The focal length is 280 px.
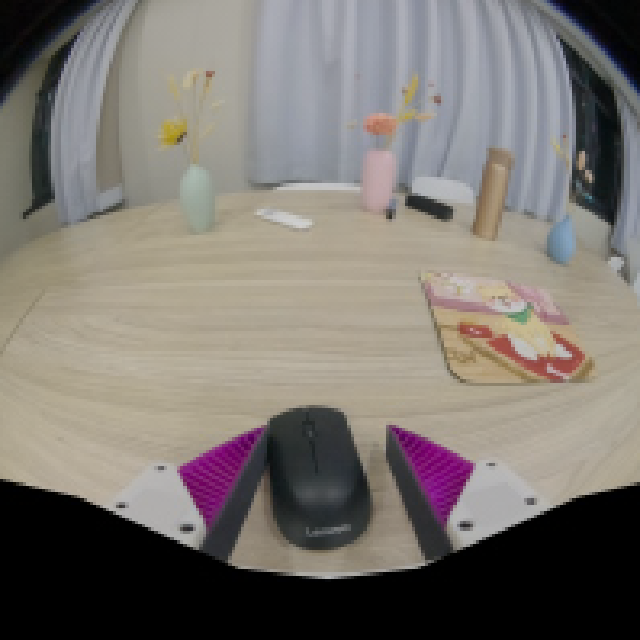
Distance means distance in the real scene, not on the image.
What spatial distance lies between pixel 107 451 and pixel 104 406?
51mm

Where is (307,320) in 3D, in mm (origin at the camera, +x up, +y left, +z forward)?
(0, 14, 304)

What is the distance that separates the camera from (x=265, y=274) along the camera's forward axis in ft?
1.23

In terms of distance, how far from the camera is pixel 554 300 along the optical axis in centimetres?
35.9

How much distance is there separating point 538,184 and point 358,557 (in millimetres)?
1709

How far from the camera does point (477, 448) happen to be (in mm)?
182

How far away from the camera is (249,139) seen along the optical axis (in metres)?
0.97

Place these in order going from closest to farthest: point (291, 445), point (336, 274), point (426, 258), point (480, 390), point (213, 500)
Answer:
point (213, 500) → point (291, 445) → point (480, 390) → point (336, 274) → point (426, 258)

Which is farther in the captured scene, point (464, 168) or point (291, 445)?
point (464, 168)

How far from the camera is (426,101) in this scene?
2.659 ft

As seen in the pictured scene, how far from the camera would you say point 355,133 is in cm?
91.0

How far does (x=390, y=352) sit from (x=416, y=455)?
15.6 centimetres

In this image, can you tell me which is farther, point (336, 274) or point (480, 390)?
point (336, 274)

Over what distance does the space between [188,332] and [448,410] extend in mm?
269

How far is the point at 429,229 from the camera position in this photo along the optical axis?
1.775ft

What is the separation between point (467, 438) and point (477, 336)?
13.4 cm

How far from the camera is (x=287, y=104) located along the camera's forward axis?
2.839 feet

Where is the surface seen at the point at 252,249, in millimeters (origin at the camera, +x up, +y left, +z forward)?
(115, 110, 439)

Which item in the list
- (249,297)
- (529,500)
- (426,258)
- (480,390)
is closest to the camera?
(529,500)

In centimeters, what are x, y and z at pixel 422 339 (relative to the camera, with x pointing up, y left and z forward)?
(-2.0, -10.8, 28.3)

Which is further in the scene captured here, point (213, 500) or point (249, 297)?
point (249, 297)

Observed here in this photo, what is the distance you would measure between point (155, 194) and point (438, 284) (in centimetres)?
130.9

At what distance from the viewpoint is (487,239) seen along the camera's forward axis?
1.745 ft
